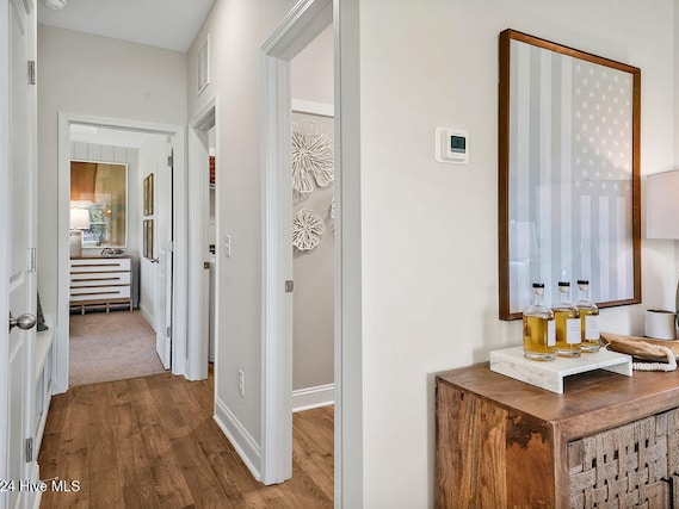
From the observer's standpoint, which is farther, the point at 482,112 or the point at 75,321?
the point at 75,321

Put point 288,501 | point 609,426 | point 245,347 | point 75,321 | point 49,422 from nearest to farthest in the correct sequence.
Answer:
1. point 609,426
2. point 288,501
3. point 245,347
4. point 49,422
5. point 75,321

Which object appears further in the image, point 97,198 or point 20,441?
point 97,198

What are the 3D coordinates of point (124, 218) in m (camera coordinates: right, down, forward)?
(-3.33, -0.56, 6.83)

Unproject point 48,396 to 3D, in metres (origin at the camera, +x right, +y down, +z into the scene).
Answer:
(-1.93, 0.94, 2.94)

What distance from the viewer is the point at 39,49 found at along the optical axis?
3181mm

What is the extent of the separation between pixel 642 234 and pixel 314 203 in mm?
1830

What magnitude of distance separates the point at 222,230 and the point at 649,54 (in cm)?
235

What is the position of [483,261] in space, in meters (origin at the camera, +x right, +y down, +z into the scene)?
(0.48, 0.02, 1.43)

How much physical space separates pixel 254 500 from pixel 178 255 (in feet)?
7.16

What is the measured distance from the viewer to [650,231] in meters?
1.72

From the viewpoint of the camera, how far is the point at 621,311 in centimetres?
177

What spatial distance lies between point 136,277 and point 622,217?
21.5ft

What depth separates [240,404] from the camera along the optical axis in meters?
2.38

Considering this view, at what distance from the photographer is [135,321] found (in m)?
5.80

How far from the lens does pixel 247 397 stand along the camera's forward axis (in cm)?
228

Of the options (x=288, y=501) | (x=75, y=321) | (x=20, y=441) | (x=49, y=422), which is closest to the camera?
(x=20, y=441)

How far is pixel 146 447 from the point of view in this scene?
240 cm

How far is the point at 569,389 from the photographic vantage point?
3.88 feet

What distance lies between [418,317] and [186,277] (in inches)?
105

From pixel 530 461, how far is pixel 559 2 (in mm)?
1575

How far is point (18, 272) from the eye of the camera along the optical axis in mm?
1504

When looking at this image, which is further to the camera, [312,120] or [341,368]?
[312,120]
